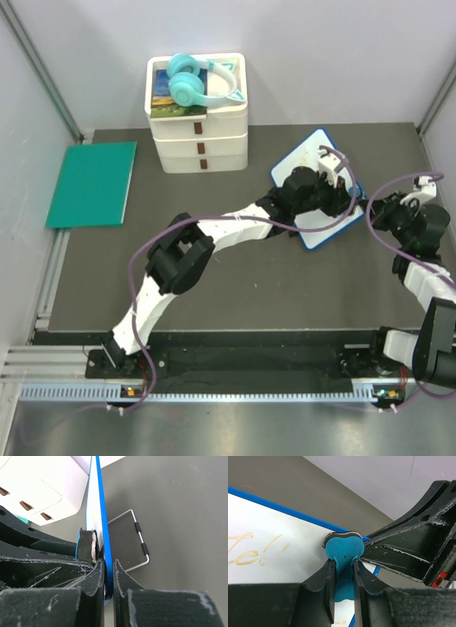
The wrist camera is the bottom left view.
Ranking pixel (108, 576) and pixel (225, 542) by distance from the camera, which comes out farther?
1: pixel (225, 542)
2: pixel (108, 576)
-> 1
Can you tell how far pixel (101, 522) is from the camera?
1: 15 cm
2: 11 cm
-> 1
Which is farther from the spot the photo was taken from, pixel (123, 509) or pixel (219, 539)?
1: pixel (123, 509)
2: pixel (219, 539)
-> 1
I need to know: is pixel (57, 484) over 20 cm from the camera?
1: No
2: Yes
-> 2
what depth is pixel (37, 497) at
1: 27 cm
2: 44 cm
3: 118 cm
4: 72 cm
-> 2
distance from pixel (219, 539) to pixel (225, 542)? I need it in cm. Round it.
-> 1 cm
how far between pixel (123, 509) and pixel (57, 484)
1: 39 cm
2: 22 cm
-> 2
